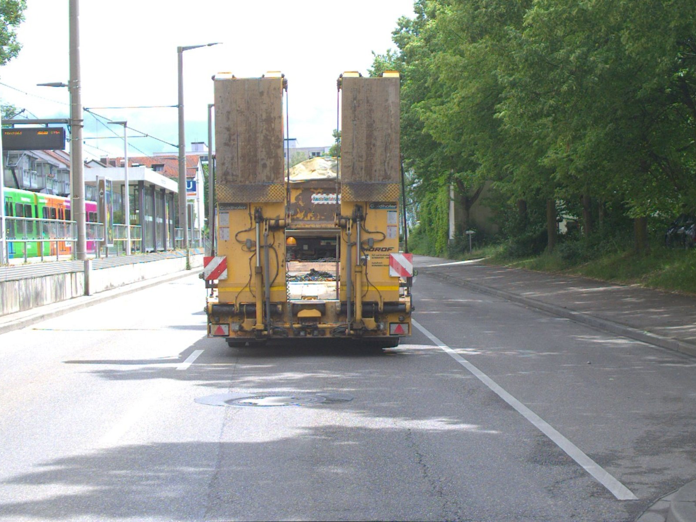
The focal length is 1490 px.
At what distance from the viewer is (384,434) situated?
1165 centimetres

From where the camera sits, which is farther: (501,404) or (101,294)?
(101,294)

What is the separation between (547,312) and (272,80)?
13243mm

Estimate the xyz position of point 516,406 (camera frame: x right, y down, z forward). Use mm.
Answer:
(1525, 1301, 13490)

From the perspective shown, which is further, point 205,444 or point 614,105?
point 614,105

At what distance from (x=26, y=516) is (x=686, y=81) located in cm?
2222

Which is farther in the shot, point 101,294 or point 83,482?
point 101,294

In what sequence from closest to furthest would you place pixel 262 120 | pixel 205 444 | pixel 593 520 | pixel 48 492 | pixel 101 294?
pixel 593 520 → pixel 48 492 → pixel 205 444 → pixel 262 120 → pixel 101 294

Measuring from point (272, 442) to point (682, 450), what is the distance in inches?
118

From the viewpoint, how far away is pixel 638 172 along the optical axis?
3400 centimetres

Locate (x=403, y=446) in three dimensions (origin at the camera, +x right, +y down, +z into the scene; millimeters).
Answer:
(402, 1348, 10910)

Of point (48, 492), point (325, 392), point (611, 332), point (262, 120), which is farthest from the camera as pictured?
point (611, 332)

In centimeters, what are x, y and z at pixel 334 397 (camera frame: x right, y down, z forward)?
(-13, 130, 1429)

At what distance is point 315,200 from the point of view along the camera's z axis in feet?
95.0

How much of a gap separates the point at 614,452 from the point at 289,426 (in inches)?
110

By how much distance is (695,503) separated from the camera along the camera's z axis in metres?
8.06

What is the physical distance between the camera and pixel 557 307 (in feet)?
100

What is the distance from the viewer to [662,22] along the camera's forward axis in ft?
60.2

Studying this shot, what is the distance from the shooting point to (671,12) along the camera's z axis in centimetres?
1839

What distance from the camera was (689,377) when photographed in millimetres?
16195

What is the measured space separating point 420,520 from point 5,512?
234 centimetres

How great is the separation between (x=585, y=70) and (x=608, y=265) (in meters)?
18.3

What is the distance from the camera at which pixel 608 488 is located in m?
9.15
